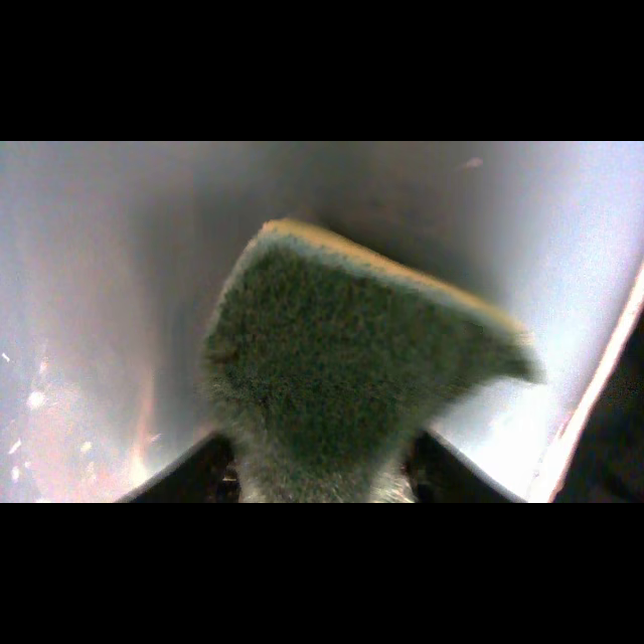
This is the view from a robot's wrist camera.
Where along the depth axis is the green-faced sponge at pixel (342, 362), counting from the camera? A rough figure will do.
It's 8 centimeters away.
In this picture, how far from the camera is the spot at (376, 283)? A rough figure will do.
About 7 centimeters.
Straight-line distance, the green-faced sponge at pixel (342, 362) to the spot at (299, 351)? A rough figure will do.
The distance is about 1 centimeter.
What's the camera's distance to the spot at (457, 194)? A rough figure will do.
7 centimeters, roughly.
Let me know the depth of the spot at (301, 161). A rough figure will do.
I'd say 7 centimeters.
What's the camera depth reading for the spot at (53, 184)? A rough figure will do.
Looks like 7 centimeters.
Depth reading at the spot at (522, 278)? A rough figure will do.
Roughly 8 centimeters.
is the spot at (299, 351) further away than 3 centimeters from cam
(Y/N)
Y.
